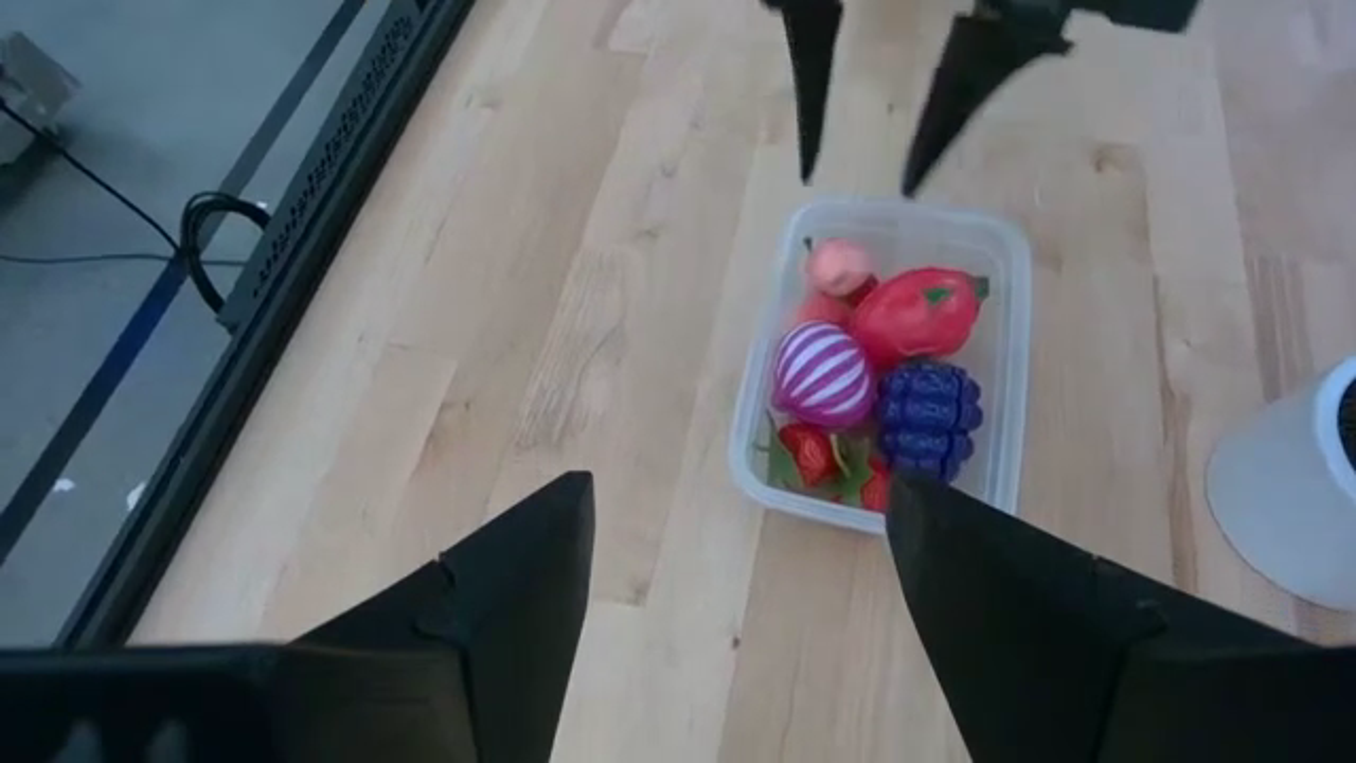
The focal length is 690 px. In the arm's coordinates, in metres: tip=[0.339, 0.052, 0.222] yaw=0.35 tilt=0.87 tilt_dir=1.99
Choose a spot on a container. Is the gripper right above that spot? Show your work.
Container: at (996, 238)
Going straight down, the gripper lands at: (752, 681)
Gap right in the image ≈ 0.133 m
Gap up in the image ≈ 0.199 m
Image right, in the arm's axes = (cos(yaw), sin(yaw)) = (cos(0.35), sin(0.35)) = (0.939, 0.343)
Image up, in the arm's axes = (-sin(yaw), cos(yaw)) = (-0.343, 0.939)
Move = gap right * image right + gap up * image up = 0.133 * (0.939, 0.343) + 0.199 * (-0.343, 0.939) = (0.057, 0.232) m
Target = tip + move = (0.339, 0.052) + (0.057, 0.232) = (0.396, 0.284) m
Distance to move = sqrt(0.057^2 + 0.232^2) = 0.239 m
Lined up (within 0.02 m)? 0.239 >= 0.02, so no
